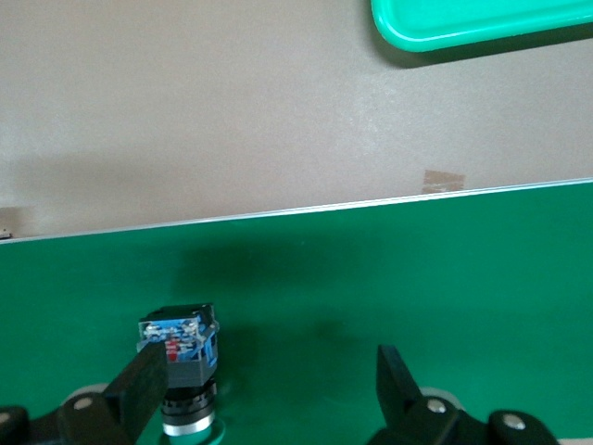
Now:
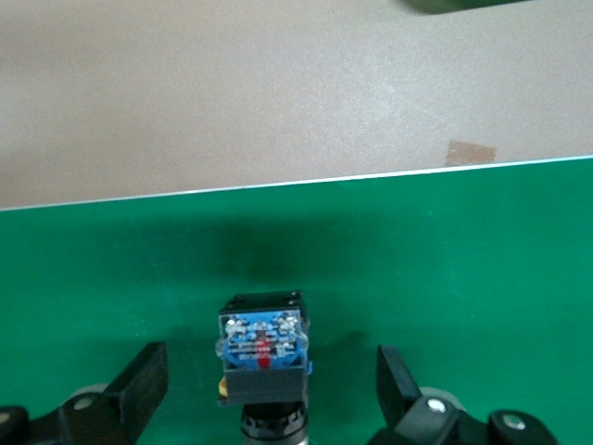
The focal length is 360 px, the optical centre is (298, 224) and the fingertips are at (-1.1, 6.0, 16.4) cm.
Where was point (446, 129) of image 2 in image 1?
[422, 160]
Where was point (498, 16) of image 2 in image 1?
[460, 69]
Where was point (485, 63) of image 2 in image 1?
[453, 106]
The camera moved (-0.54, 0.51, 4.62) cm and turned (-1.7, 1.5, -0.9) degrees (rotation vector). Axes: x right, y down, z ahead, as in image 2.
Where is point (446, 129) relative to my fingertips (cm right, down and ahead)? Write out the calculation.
Same point in image 1: (422, 160)
Lens distortion: small
Without the rotation = (422, 160) rotated by (1.7, -1.5, 0.9) degrees = (413, 151)
Disparity in x = 413 − 446 = -33 px
Pixels from centre = 413 − 298 = 115 px
Depth = (focal length × move right − pixels from centre × move ahead) ÷ disparity = (360 × (-0.54) − 115 × 4.62) ÷ (-33) = (-194.4 − 531.3) ÷ (-33) = -725.7 ÷ (-33) = 22.0 cm
Right of the camera = (x − centre x) × depth ÷ focal length = (446 − 298) × 22.0 ÷ 360 = 9.0 cm
Down from the camera = (y − centre y) × depth ÷ focal length = (129 − 224) × 22.0 ÷ 360 = -5.8 cm
Offset = (right, down, depth) − fingertips = (9.0, -5.8, 22.0) − (-1.1, 6.0, 16.4) = (10.1, -11.8, 5.6) cm
Between the fingers? no
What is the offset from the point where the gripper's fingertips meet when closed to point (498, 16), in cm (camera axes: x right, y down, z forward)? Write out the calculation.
Same point in image 1: (460, 69)
Lens distortion: small
Without the rotation = (460, 69) rotated by (1.7, -1.5, 0.9) degrees = (453, 61)
Disparity in x = 453 − 498 = -45 px
Pixels from centre = 453 − 298 = 155 px
Depth = (focal length × move right − pixels from centre × move ahead) ÷ disparity = (360 × (-0.54) − 155 × 4.62) ÷ (-45) = (-194.4 − 716.1) ÷ (-45) = -910.5 ÷ (-45) = 20.2 cm
Right of the camera ≈ 11.3 cm
Down from the camera ≈ -11.8 cm
Offset = (right, down, depth) − fingertips = (11.3, -11.8, 20.2) − (-1.1, 6.0, 16.4) = (12.4, -17.8, 3.8) cm
Between the fingers? no
